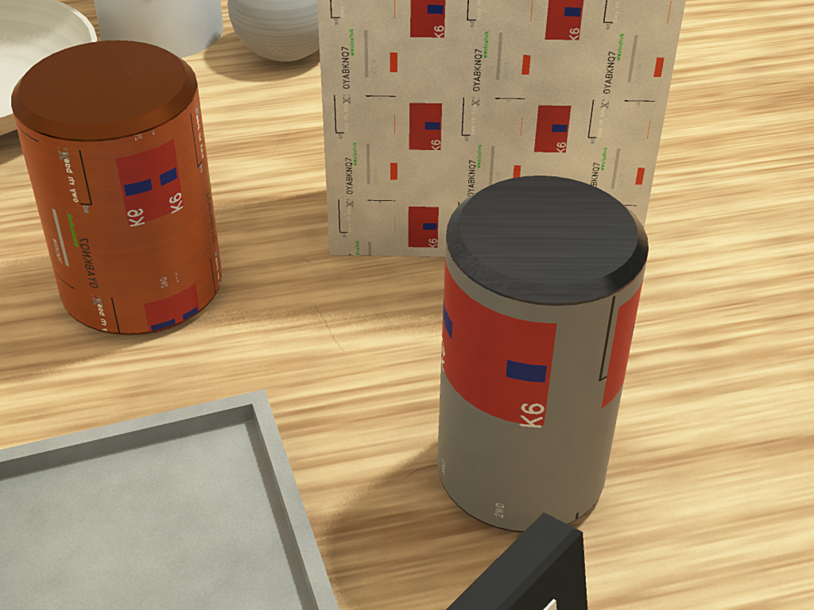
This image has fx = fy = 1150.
| the can seen at 121,183 observed depth | 453 millimeters |
| the point at 128,133 observed depth | 440 millimeters |
| the point at 498,523 observed depth | 425 millimeters |
| the point at 308,48 observed depth | 670 millimeters |
| the point at 61,249 observed depth | 483 millimeters |
| the point at 10,115 observed depth | 588 millimeters |
| the can seen at 121,183 distance from the point at 308,48 | 246 millimeters |
